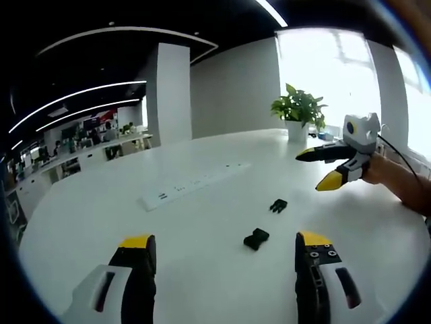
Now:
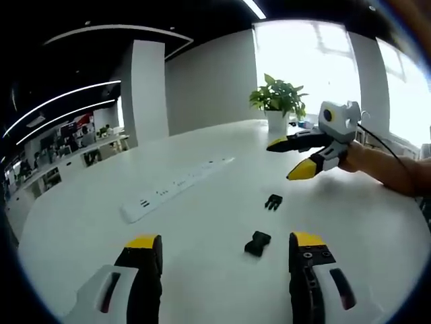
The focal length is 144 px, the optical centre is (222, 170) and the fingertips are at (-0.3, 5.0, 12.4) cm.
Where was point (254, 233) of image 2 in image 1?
[255, 229]
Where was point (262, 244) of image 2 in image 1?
[261, 240]
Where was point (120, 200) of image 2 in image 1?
[138, 193]
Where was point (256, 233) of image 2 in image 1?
[257, 230]
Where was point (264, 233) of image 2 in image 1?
[265, 232]
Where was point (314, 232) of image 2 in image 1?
[322, 233]
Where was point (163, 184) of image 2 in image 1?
[180, 182]
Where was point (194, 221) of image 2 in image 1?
[204, 216]
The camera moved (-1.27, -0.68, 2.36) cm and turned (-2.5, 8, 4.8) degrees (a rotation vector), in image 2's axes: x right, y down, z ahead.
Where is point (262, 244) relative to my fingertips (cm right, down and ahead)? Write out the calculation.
Same point in image 1: (261, 240)
Lens distortion: large, but it mostly cancels out here
Without the rotation = (261, 240) rotated by (2.5, -8, -4.8) degrees = (245, 228)
Disparity in x = 245 - 262 = -17 px
Pixels from centre = 245 - 222 = 23 px
Depth = (focal length · move right - pixels from centre · move ahead) / disparity = (144 · (-1.27) - 23 · 2.36) / (-17) = (-182.88 - 54.28) / (-17) = -237.16 / (-17) = 14.0 cm
Right of the camera ≈ 4.4 cm
Down from the camera ≈ 8.3 cm
From the fingertips = (right, down, depth) - fingertips = (4.4, 8.3, 14.0) - (-0.3, 5.0, 12.4) = (4.7, 3.3, 1.6) cm
Between the fingers? no
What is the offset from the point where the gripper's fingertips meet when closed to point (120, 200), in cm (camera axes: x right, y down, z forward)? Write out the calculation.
Same point in image 1: (138, 193)
Lens distortion: too large to triangulate
Depth ≈ 23.0 cm
Right of the camera ≈ -20.3 cm
Down from the camera ≈ 6.1 cm
From the fingertips = (right, down, depth) - fingertips = (-20.3, 6.1, 23.0) - (-0.3, 5.0, 12.4) = (-20.0, 1.1, 10.6) cm
Between the fingers? no
